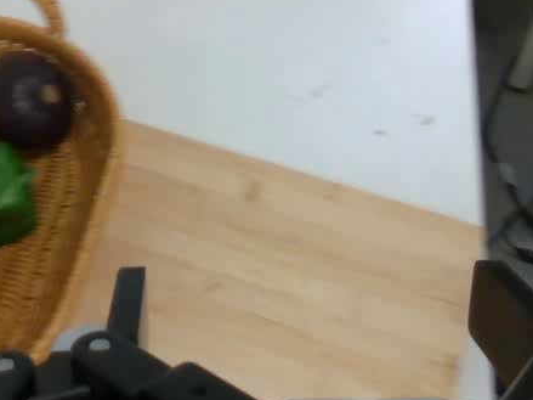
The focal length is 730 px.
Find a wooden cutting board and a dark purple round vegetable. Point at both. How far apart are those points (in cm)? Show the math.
Wooden cutting board: at (285, 274), depth ≈ 58.4 cm
Dark purple round vegetable: at (26, 99), depth ≈ 58.0 cm
Difference across the image ≈ 24.8 cm
Depth difference = 58.4 - 58.0 = 0.4 cm
Straight-line distance = √(difference across the image² + depth difference²) = √(24.8² + 0.4²) = 24.8 cm
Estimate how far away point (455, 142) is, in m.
0.658
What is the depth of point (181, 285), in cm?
57.8
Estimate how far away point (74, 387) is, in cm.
13.1
